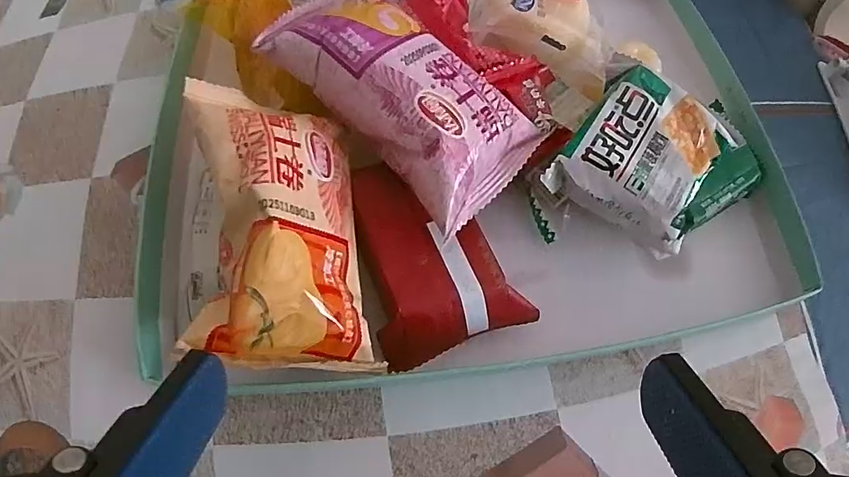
Prompt: Which way along the image's horizontal axis does the pink packet at (x=450, y=132) need to go to meet the green packet at (x=652, y=161)? Reply with left or right. Return JSON.
Response: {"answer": "right"}

Prompt: Does the pink packet at (x=450, y=132) have a width below 6cm? Return JSON.
Response: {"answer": true}

